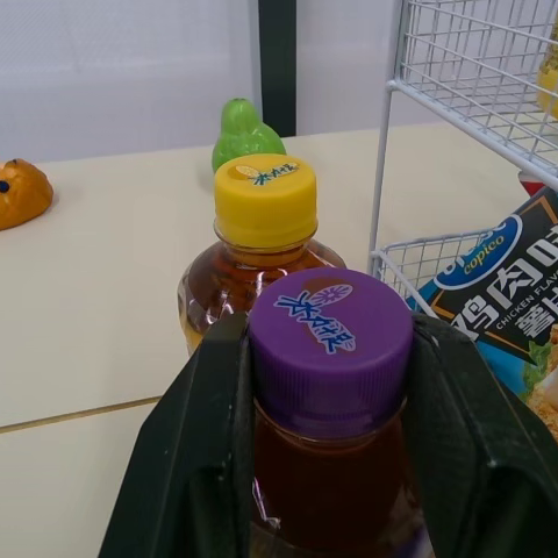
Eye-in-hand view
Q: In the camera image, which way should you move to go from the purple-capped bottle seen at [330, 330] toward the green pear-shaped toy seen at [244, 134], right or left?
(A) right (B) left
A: B
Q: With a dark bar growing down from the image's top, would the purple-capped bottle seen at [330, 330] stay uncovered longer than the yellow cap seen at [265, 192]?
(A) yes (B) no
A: A
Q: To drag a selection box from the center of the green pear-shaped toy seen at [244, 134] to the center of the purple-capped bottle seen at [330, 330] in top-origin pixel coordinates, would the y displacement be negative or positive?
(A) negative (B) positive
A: B
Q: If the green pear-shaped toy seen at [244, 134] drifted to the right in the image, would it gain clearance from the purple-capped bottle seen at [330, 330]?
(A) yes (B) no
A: B
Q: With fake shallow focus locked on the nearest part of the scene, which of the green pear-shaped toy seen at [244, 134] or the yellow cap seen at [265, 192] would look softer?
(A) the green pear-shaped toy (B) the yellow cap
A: A
